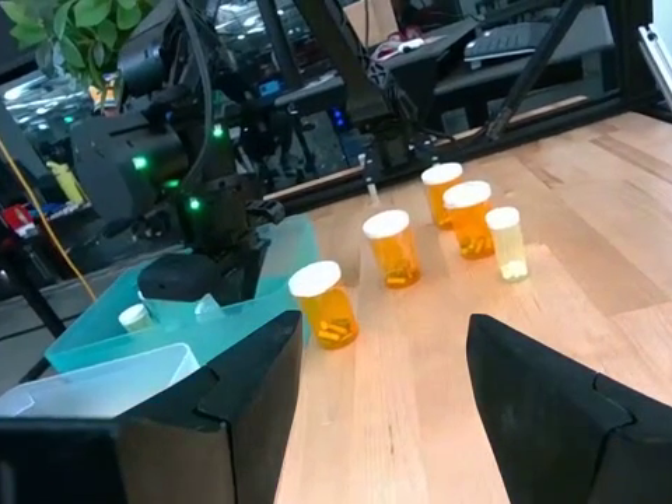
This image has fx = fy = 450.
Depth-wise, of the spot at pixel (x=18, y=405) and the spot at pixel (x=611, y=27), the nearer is the spot at pixel (x=18, y=405).
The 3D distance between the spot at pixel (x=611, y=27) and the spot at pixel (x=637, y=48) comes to 4.9 centimetres.
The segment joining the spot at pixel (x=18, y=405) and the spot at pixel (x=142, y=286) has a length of 13.9 centimetres.
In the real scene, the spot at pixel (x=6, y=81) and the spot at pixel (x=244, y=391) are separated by 320.8 centimetres, point to point.
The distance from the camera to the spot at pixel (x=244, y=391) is 6.8 centimetres.
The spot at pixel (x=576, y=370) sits 7.3 centimetres from the camera.
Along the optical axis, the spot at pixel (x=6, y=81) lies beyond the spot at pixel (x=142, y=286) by 215.2 centimetres.
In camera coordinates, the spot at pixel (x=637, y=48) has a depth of 60.4 centimetres.
